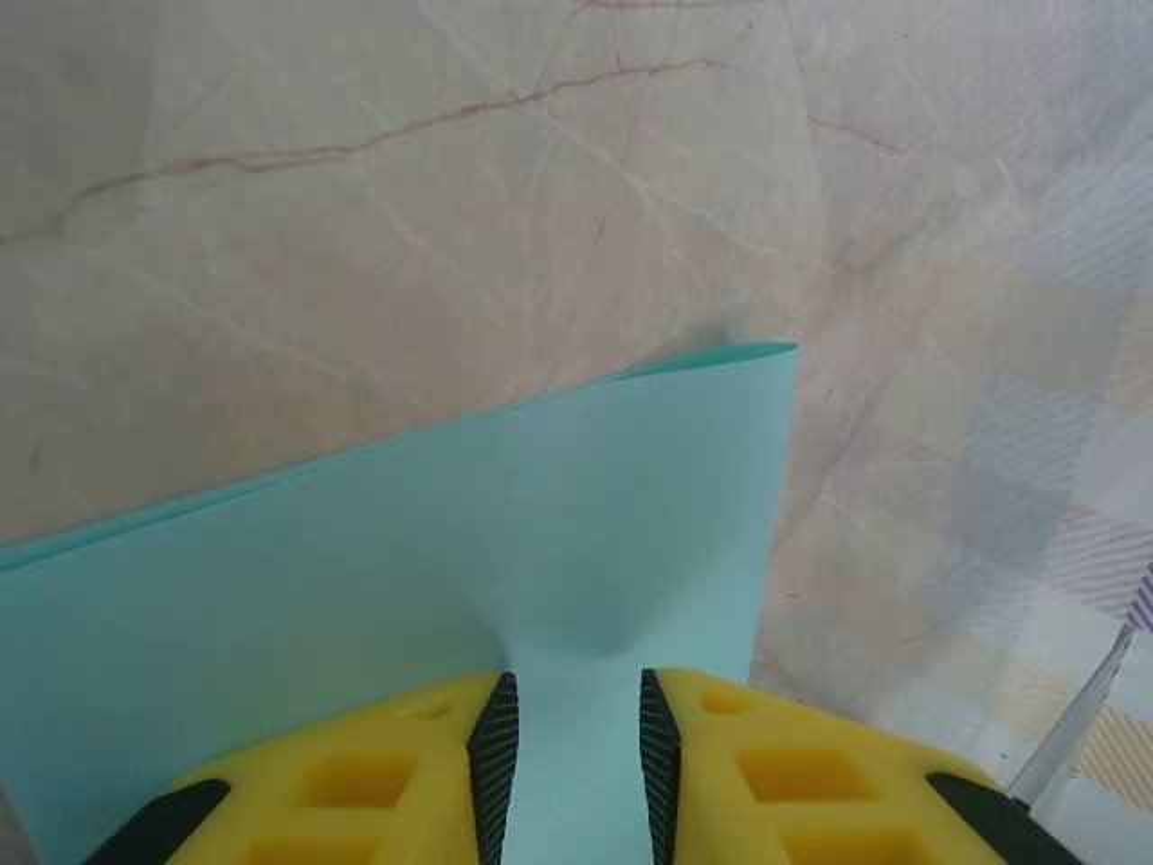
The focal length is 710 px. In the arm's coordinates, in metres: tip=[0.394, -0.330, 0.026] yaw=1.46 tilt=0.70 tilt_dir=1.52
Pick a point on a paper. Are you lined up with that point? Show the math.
Paper: at (570, 539)
Going straight down, the gripper lands at: (553, 686)
Offset right in the image: about 0.003 m
Offset up in the image: about 0.022 m
Image right, in the arm's axes = (cos(yaw), sin(yaw)) = (cos(1.46), sin(1.46)) = (0.111, 0.994)
Image up, in the arm's axes = (-sin(yaw), cos(yaw)) = (-0.994, 0.111)
Move = offset right * image right + offset up * image up = 0.003 * (0.111, 0.994) + 0.022 * (-0.994, 0.111) = (-0.022, 0.005) m
New position = tip + move = (0.394, -0.330) + (-0.022, 0.005) = (0.372, -0.325) m
Distance to move = sqrt((-0.022)^2 + 0.005^2) = 0.023 m
Lined up (within 0.02 m)? 0.023 >= 0.02, so no
